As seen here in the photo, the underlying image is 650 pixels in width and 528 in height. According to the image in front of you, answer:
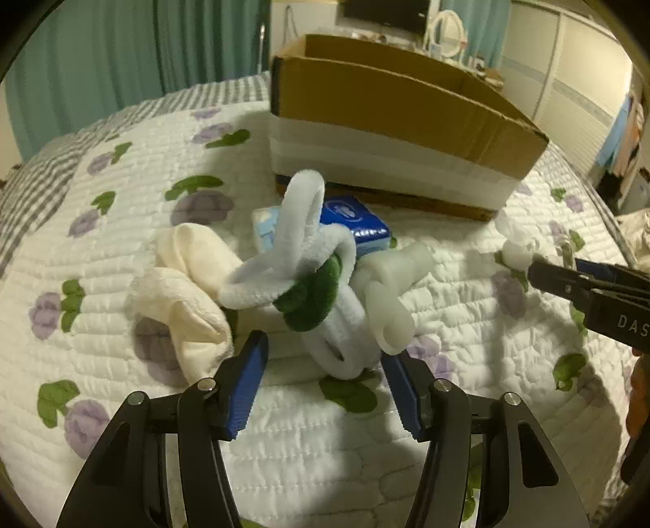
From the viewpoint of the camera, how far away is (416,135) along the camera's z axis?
13.4 cm

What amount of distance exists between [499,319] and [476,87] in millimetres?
276

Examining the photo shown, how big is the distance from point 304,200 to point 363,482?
119mm

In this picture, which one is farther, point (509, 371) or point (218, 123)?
point (218, 123)

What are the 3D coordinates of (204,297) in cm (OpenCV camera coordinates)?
(-4.8, 1.0, 9.4)

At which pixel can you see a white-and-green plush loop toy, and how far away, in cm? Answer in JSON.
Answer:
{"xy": [309, 280], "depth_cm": 9.3}

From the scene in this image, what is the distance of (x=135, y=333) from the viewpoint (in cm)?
11.8

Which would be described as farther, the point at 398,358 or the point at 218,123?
the point at 218,123

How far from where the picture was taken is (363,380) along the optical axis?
11.6 cm

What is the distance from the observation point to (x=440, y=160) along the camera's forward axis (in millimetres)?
148

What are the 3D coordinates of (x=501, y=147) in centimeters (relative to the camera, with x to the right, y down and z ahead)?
(12.9, -9.1, 13.0)

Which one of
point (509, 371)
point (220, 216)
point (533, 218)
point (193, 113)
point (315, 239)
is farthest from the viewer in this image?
point (193, 113)

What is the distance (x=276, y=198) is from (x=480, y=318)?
0.17 metres

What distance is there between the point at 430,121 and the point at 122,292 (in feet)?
0.74

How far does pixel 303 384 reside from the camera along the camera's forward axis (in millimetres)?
115

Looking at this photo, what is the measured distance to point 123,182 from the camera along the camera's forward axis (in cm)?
18.5

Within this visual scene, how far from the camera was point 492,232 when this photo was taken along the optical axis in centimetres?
19.2

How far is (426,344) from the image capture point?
0.428 feet
